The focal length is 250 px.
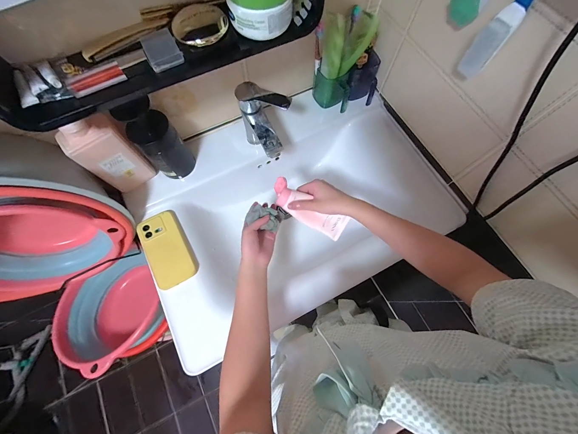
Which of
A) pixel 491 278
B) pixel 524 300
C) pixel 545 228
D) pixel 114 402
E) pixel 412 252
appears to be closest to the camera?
pixel 524 300

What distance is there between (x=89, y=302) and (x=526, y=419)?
3.506 feet

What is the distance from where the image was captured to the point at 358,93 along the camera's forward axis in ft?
2.166

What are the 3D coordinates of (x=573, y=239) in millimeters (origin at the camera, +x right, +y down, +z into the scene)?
(481, 38, 415)

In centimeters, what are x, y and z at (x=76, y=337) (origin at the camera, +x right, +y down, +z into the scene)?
(-65.5, 37.1, 75.6)

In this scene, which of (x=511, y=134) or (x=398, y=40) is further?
(x=398, y=40)

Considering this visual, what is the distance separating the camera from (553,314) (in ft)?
0.668

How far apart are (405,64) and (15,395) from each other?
2196mm

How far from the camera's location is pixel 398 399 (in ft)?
0.645

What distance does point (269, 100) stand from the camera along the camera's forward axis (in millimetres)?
491

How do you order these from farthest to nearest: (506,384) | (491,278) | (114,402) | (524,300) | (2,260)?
(114,402) → (2,260) → (491,278) → (524,300) → (506,384)

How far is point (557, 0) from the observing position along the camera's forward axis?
12.72 inches

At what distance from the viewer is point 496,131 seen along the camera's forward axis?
1.463 ft

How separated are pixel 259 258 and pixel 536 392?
1.201 ft

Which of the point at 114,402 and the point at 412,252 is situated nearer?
the point at 412,252

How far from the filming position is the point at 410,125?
624 millimetres

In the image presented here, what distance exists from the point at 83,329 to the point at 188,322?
0.527 m

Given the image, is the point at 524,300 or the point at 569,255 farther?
the point at 569,255

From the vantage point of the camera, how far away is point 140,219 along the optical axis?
589 millimetres

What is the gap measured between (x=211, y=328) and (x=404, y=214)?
54.5 cm

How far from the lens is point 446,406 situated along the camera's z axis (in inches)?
8.04

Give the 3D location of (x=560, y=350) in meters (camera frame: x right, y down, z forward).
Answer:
(0.197, 0.097, 0.178)

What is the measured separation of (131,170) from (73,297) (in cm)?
57.3
